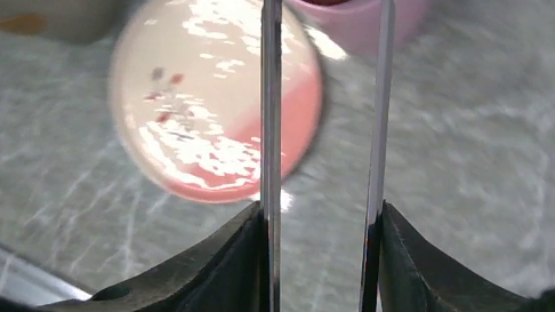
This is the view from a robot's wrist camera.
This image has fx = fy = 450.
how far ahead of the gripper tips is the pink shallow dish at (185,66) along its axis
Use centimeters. Roughly 25.7 cm
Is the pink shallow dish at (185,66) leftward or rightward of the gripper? Left
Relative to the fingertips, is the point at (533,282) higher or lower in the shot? Lower
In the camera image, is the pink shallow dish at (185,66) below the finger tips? No
